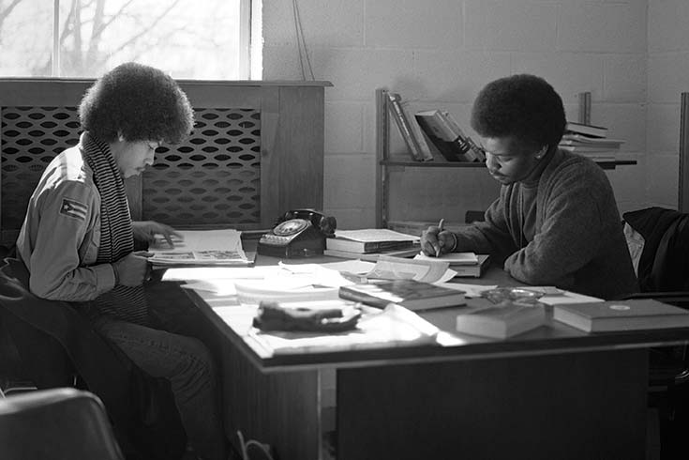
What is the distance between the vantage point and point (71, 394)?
1360 mm

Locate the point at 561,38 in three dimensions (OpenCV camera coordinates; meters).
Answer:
(0.87, -0.76, 4.07)

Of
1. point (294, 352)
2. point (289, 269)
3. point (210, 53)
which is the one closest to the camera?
point (294, 352)

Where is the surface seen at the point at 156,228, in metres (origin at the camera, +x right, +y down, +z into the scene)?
(-0.57, 0.00, 3.06)

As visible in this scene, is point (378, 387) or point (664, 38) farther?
point (664, 38)

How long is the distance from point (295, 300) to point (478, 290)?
430 mm

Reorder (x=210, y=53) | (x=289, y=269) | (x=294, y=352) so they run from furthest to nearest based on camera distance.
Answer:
(x=210, y=53)
(x=289, y=269)
(x=294, y=352)

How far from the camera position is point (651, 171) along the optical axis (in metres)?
4.17

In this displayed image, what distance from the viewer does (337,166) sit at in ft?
12.8

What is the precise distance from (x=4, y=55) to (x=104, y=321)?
56.8 inches

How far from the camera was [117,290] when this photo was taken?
2725mm

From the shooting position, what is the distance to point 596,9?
13.4 feet

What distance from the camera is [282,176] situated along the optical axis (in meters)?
3.54

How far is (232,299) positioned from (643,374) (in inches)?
34.2

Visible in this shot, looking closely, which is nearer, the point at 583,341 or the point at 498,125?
the point at 583,341

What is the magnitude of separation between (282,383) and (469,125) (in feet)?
6.45

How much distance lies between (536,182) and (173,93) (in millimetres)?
1038

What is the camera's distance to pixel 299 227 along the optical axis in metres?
2.97

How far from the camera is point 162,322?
9.62 feet

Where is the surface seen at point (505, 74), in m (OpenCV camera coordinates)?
(0.64, -0.61, 4.03)

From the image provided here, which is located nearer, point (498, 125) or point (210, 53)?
point (498, 125)

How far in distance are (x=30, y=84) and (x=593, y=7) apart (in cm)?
220

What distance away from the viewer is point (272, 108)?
352 cm
